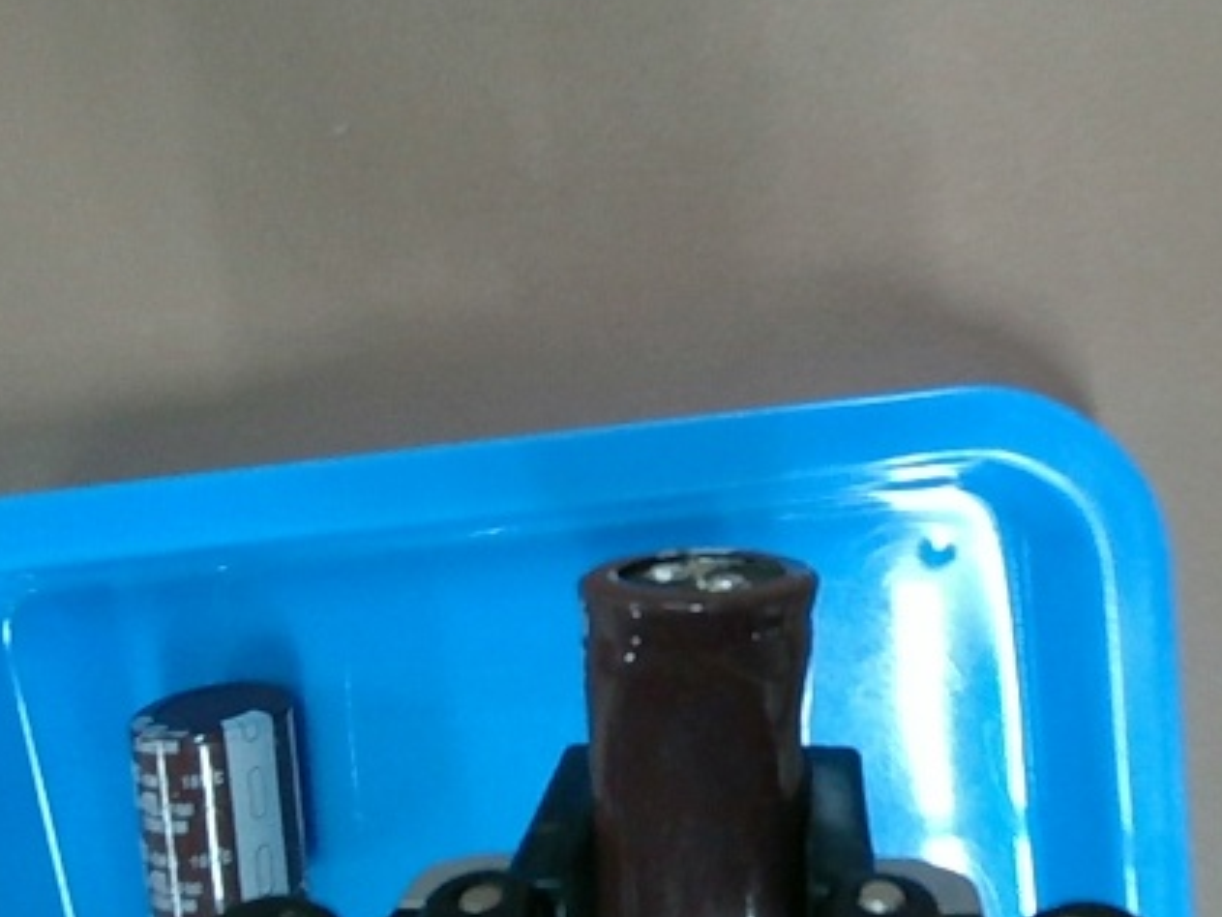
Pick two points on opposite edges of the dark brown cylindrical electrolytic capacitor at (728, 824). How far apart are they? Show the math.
Physical span ≈ 2.6 cm
Edges: (593, 824), (808, 824)
Span in the image = 808 - 593 = 215 px
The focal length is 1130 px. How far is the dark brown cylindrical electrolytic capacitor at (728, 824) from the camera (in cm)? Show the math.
Distance from the camera = focal length * physical span / span in the image = 1130 * 2.6 / 215 = 13.7 cm
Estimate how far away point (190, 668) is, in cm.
23.9
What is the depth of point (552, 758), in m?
0.242
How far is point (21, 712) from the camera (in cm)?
24.0
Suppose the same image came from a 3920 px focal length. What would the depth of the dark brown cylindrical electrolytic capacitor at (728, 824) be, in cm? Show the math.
Distance from the camera = focal length * physical span / span in the image = 3920 * 2.6 / 215 = 47.4 cm
